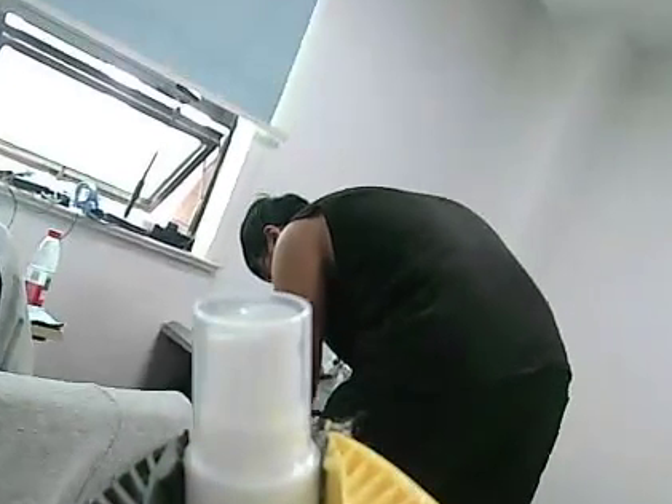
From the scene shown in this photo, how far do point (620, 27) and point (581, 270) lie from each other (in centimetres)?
96.9

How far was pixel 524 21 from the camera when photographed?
311.9 centimetres

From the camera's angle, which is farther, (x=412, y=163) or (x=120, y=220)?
(x=412, y=163)

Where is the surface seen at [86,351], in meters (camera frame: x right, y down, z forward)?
(-0.847, 0.338, 2.372)

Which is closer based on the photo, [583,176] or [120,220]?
[120,220]

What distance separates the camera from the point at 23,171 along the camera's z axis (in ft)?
7.138

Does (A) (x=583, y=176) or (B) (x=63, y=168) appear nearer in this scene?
(B) (x=63, y=168)

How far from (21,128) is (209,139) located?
628mm

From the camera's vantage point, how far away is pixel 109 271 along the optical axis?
237.0 cm

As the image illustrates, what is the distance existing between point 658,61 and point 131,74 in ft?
6.482

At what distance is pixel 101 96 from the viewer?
227.1cm

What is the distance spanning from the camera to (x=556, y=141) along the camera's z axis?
3.124 meters

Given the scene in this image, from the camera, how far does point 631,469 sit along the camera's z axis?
2.524 metres

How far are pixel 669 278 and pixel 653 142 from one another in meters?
0.537

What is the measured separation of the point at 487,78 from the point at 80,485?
2827 mm

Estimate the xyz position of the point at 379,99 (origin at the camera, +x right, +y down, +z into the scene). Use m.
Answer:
(0.157, -0.567, 2.769)

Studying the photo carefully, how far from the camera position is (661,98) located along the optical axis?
287.6 cm

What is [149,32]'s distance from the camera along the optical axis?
6.825 feet

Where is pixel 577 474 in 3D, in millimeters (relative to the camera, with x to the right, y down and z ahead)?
(874, 813, 2672)

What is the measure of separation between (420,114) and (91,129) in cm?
128.0

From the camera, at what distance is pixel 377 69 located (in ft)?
8.965
